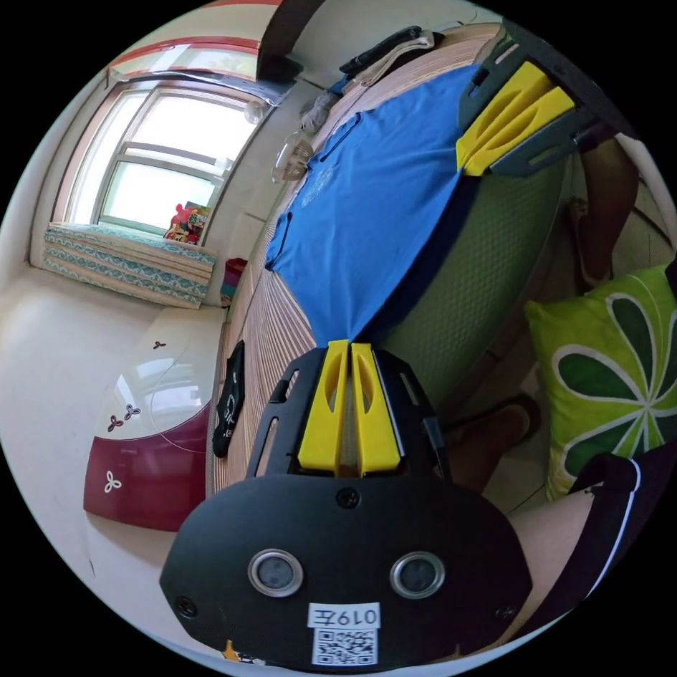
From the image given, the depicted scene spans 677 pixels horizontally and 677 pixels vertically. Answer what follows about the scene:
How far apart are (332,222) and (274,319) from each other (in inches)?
12.45

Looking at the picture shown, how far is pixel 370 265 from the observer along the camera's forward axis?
0.273m

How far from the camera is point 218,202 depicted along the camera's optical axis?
184.1cm

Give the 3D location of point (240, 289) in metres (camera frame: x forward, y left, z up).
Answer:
(2.043, 1.082, 0.541)

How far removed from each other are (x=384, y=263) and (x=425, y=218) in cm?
8.1

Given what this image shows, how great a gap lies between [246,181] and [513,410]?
2.946 metres

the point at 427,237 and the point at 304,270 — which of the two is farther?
the point at 304,270

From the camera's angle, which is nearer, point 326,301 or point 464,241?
point 464,241

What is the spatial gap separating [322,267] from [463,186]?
27.4 cm

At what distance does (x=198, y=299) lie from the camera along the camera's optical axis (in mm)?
2275

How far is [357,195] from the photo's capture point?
333mm

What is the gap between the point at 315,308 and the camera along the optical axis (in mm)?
360

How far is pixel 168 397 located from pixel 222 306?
1809 mm

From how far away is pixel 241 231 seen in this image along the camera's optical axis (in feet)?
7.033

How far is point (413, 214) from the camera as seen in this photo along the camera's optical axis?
23.0 centimetres

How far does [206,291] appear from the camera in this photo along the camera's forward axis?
7.649 ft

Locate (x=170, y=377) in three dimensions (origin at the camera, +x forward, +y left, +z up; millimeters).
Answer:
(1303, 1395, -314)

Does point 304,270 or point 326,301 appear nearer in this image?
point 326,301

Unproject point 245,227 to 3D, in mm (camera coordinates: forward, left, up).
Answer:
(2130, 1152, 1373)

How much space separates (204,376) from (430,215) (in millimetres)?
1885

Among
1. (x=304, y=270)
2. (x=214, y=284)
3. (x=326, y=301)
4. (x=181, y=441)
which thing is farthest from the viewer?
(x=214, y=284)

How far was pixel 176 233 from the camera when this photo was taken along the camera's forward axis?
6.219ft

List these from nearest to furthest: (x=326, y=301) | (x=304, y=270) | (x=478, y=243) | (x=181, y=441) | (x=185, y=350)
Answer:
(x=478, y=243)
(x=326, y=301)
(x=304, y=270)
(x=181, y=441)
(x=185, y=350)
